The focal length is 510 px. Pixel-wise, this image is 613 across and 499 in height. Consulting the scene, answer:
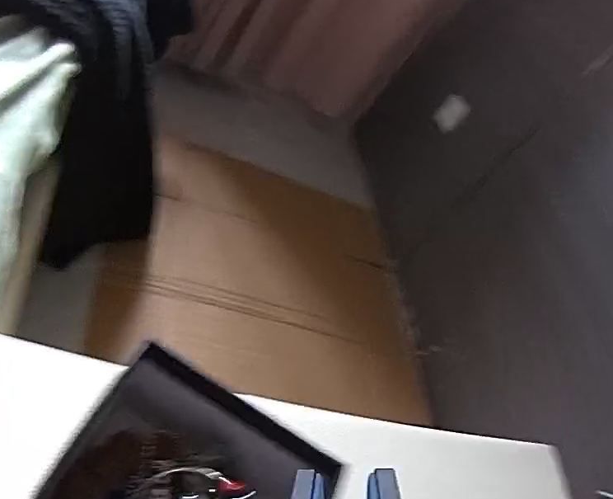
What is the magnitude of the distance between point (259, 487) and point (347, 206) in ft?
3.936

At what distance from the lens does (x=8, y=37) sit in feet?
1.300

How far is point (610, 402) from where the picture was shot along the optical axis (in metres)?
0.658

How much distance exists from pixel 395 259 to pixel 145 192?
2.282ft

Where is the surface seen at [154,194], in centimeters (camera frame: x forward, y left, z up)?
(84.3, 25.9, 10.1)

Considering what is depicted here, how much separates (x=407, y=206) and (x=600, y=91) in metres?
0.597

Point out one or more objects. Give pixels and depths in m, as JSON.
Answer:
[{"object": "black jewelry box", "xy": [173, 407], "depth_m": 0.212}, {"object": "white table", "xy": [470, 464], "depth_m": 0.325}]

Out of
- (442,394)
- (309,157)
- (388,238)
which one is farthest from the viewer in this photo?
(309,157)

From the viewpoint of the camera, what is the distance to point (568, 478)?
669 mm

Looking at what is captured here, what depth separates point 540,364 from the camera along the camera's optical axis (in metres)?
0.806

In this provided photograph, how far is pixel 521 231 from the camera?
0.949 m

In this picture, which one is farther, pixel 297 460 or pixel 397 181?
pixel 397 181

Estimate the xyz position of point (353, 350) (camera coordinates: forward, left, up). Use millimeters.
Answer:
(1019, -95, -205)

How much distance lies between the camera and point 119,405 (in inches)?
8.14

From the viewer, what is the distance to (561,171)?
0.905 meters

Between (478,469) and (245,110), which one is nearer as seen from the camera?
(478,469)

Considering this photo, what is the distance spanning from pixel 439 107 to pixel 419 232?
14.77 inches

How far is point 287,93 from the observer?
1.581 meters
